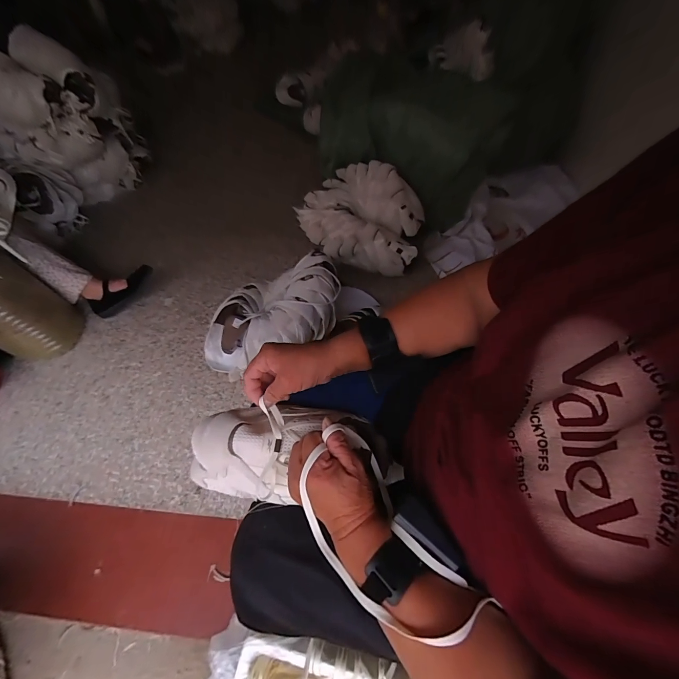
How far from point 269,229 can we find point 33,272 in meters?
0.773

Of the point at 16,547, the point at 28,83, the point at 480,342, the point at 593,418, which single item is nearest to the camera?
the point at 593,418

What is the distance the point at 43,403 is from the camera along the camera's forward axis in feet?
3.021

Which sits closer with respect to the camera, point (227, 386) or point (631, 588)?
point (631, 588)

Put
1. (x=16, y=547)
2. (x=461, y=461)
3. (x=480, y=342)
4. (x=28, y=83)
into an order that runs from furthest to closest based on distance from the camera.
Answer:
(x=28, y=83)
(x=16, y=547)
(x=480, y=342)
(x=461, y=461)

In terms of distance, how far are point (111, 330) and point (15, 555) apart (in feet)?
2.036

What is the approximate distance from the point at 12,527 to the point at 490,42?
1.845m

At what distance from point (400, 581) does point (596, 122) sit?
1.591 m

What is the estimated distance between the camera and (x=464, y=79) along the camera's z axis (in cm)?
94.0

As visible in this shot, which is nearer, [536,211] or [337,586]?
[337,586]

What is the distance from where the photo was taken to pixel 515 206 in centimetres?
119.0

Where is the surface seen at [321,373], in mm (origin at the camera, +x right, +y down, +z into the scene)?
(-21, 39, 364)

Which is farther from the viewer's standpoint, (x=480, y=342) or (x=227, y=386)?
(x=227, y=386)

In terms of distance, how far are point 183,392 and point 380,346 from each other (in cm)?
76.0

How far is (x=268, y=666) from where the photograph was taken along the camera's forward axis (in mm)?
504

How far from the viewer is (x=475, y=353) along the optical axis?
0.342 m

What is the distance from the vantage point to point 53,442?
2.825 ft

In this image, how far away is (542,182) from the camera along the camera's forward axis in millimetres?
1175

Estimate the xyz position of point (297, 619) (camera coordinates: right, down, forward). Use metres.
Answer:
(-0.047, 0.311, 0.350)

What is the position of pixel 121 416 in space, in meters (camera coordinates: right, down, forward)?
(-0.617, 0.217, 0.891)

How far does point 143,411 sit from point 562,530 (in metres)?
0.988

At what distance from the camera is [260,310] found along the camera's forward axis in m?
0.900

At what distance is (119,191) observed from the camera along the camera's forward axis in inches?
55.31
